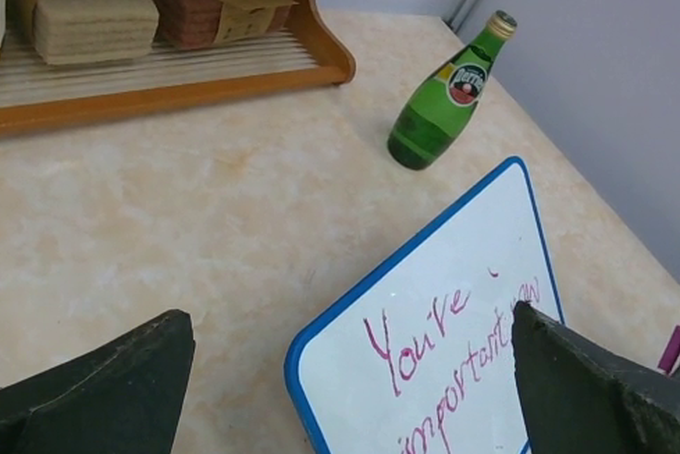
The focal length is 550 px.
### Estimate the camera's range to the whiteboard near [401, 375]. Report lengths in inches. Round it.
12 in

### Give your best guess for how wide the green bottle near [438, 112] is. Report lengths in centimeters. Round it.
6 cm

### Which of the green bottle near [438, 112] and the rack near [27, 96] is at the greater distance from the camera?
the green bottle

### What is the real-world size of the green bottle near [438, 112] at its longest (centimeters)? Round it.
19 cm

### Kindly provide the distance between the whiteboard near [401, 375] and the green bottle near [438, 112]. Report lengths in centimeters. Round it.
34 cm

